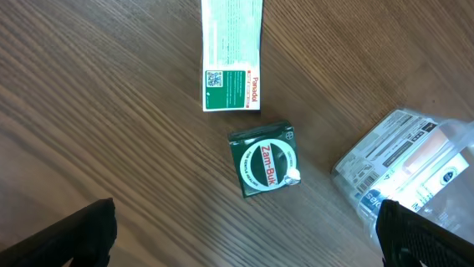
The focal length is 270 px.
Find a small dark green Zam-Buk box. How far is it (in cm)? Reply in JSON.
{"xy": [262, 146], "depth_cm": 25.3}
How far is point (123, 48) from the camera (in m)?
0.24
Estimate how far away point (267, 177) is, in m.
0.26
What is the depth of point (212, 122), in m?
0.27
